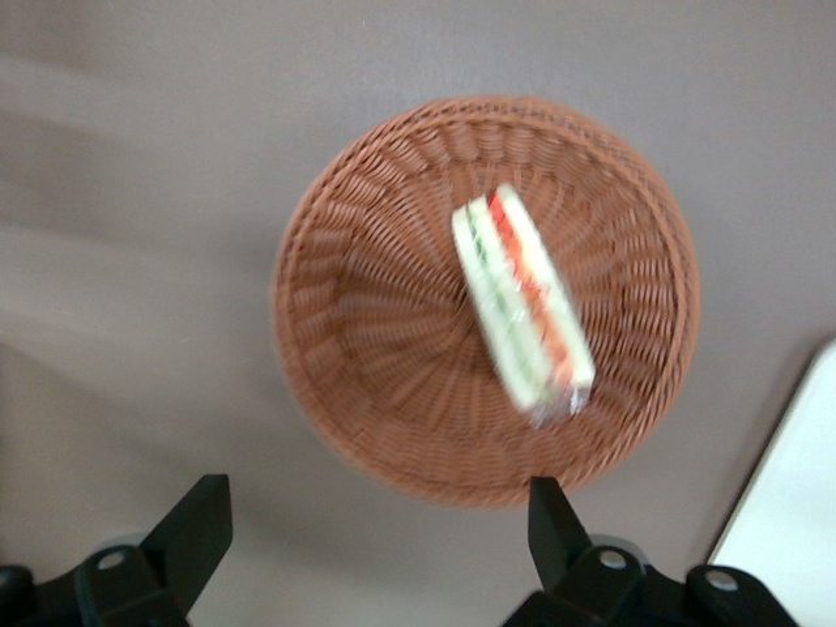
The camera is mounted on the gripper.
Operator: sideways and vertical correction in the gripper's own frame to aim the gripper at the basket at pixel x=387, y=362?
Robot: Left 1.4 centimeters, then down 2.2 centimeters
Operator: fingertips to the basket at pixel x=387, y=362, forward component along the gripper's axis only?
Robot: Approximately 24.3 centimeters
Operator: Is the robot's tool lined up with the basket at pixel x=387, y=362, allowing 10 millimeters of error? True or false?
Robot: False
